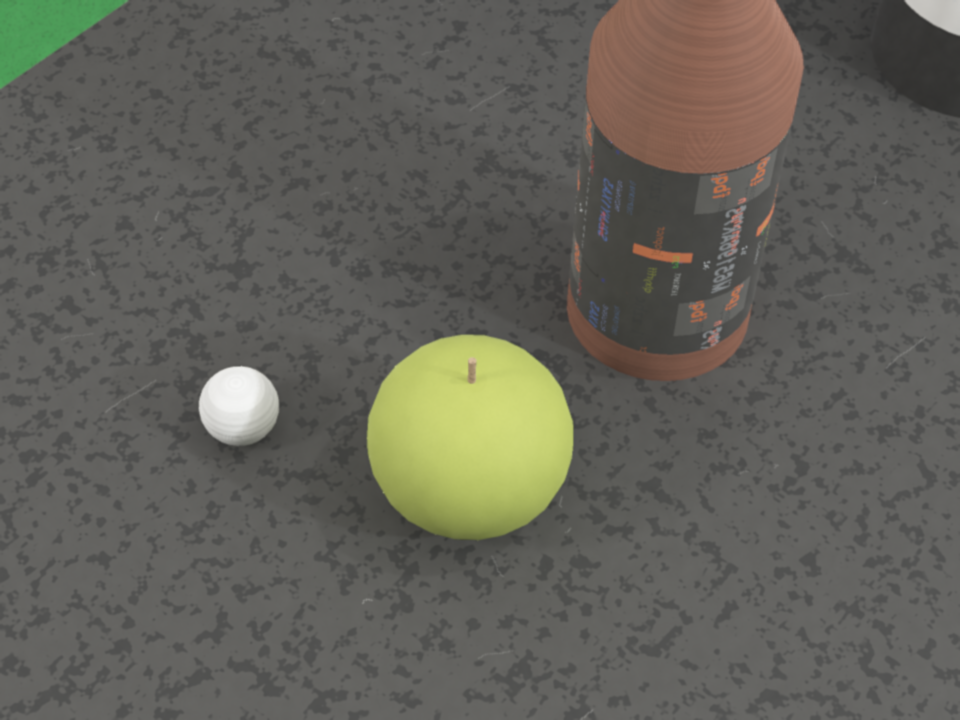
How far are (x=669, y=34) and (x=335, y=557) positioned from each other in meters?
0.196

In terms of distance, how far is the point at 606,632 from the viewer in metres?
0.573

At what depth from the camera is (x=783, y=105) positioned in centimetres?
54.4

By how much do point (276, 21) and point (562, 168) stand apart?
138mm

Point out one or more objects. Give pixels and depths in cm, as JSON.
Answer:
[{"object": "ball", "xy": [239, 406], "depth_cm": 59.4}]

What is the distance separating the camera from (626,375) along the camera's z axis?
635mm

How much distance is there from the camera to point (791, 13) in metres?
0.749

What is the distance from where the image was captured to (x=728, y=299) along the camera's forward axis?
607mm

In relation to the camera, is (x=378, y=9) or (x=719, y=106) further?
(x=378, y=9)

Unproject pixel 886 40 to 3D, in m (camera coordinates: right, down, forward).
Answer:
(0.159, -0.125, 0.717)

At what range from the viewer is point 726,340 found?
62.8 cm

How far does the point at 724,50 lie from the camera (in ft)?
1.729

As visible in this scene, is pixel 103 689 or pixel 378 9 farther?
pixel 378 9

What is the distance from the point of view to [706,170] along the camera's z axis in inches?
21.64

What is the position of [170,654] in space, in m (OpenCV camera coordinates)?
(-0.096, 0.091, 0.566)

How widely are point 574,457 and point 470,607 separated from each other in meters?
0.067

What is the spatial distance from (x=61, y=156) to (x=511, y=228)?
0.568ft

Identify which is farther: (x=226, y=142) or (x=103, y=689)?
(x=226, y=142)
